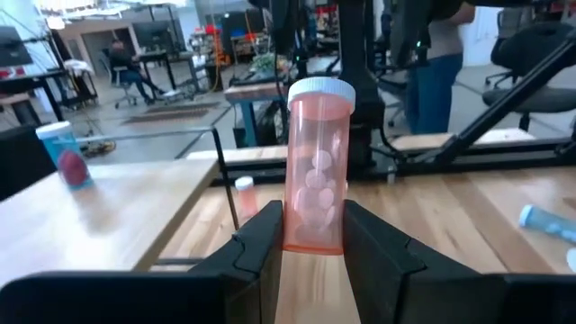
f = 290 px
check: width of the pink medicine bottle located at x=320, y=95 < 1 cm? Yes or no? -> No.
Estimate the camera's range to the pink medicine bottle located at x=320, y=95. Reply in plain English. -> It's 10.8 cm away.
